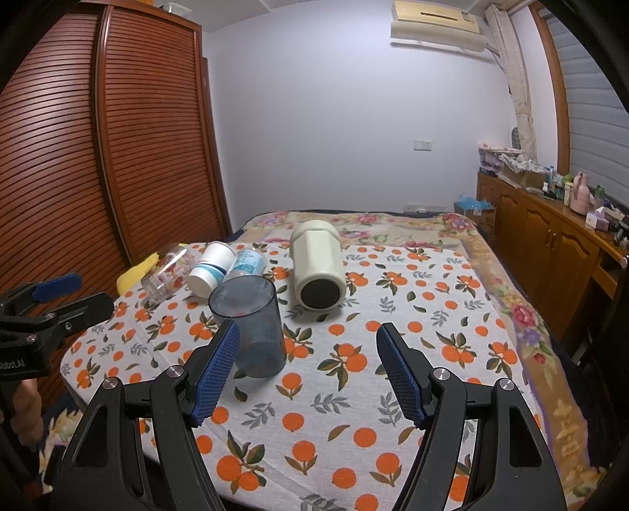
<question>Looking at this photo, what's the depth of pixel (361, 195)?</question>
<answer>Estimated at 219.8 centimeters.</answer>
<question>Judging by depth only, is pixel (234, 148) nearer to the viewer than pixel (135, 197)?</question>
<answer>No.</answer>
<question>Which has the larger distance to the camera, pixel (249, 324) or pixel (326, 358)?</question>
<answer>The more distant is pixel (326, 358).</answer>
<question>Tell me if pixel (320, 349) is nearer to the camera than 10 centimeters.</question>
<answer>No.</answer>
